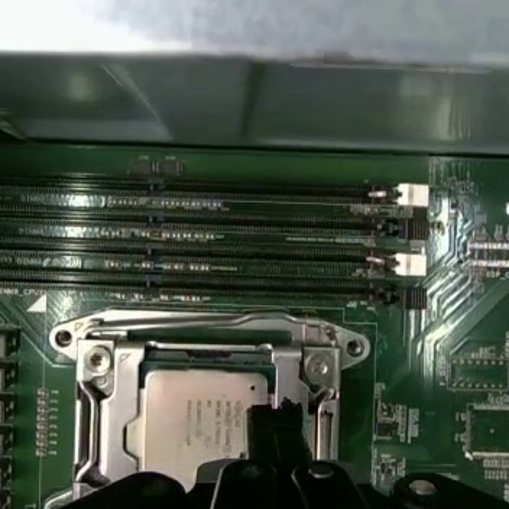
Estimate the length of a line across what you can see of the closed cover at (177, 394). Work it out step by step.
Physical size ≈ 8.4 cm
Edges: (76, 405), (341, 378)
Size in the image = √((341 - 76)² + (405 - 378)²) = 266 px
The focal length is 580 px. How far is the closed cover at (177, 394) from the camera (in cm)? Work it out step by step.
Distance = focal length × physical size / size in the image = 580 × 8.4 / 266 = 18.3 cm
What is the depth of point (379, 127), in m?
0.144
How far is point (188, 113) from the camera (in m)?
0.130
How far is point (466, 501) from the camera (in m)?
0.094
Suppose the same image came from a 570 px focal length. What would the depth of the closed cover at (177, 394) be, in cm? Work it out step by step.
Distance = focal length × physical size / size in the image = 570 × 8.4 / 266 = 18.0 cm
